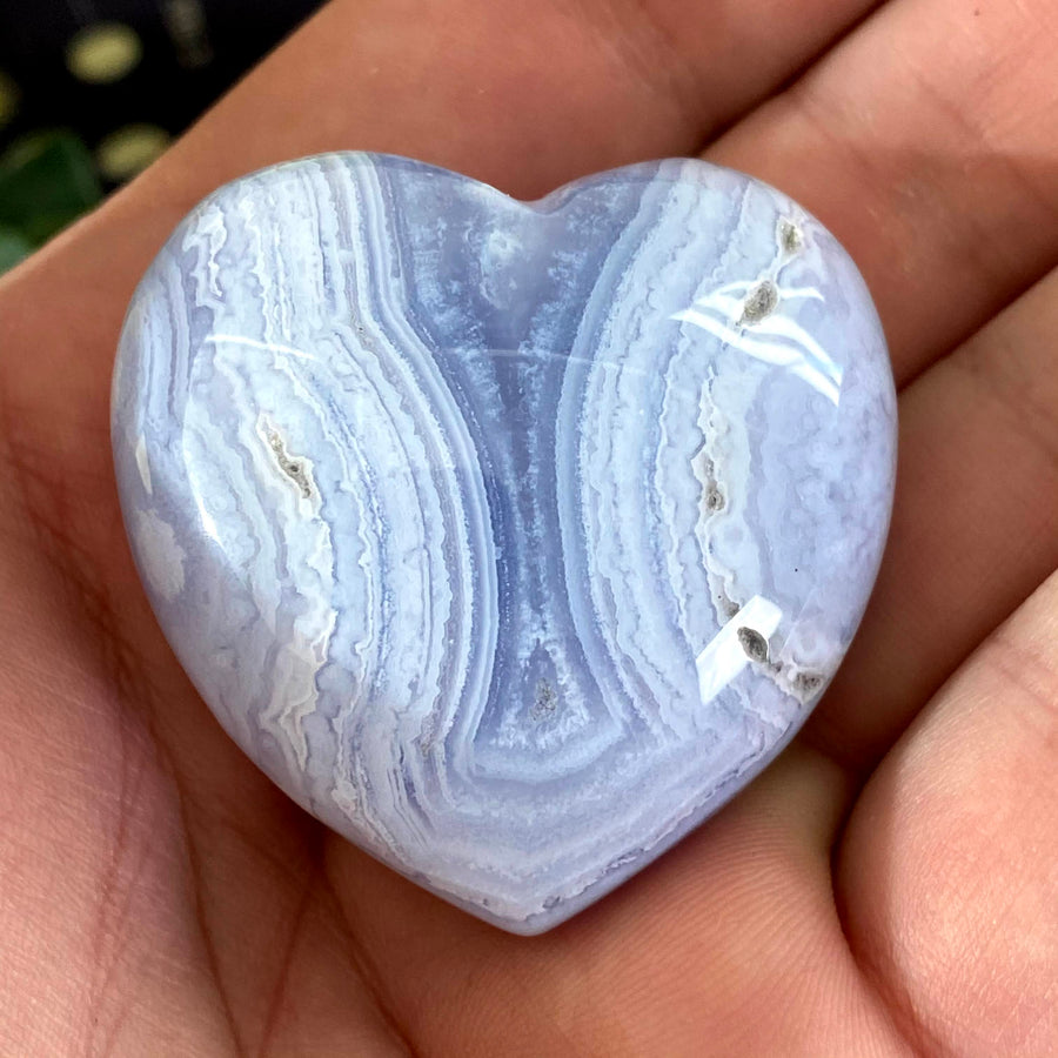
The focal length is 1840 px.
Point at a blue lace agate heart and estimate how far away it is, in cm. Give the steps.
Position in the image: (507, 501)
Opposite edges: (119, 377), (859, 613)
Span in pixels = √((859 - 119)² + (613 - 377)²) = 777 px
Actual span ≈ 4.5 cm
Depth = focal length · actual span / span in pixels = 1840 · 4.5 / 777 = 10.7 cm
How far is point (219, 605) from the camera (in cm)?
10.6
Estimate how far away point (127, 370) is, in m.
0.111
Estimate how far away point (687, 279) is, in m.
0.109
